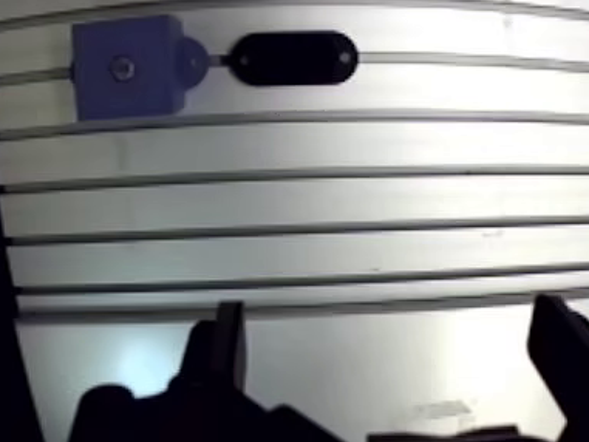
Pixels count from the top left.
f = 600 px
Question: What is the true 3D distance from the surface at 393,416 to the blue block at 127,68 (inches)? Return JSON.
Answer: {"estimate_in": 16.5}

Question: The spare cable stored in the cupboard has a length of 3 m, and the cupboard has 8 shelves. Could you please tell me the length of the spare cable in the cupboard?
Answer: The spare cable in the cupboard is 3 m long.

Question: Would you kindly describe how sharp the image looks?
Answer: Somewhat soft and low-resolution.

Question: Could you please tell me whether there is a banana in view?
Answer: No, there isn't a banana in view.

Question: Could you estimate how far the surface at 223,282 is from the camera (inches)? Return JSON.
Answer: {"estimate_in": 21.2}

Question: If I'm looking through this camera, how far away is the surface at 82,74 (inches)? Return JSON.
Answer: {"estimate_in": 16.2}

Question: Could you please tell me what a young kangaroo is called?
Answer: A young kangaroo is called a joey.

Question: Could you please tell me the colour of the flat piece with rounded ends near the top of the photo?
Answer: It's black.

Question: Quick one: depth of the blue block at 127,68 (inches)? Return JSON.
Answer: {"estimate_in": 16.3}

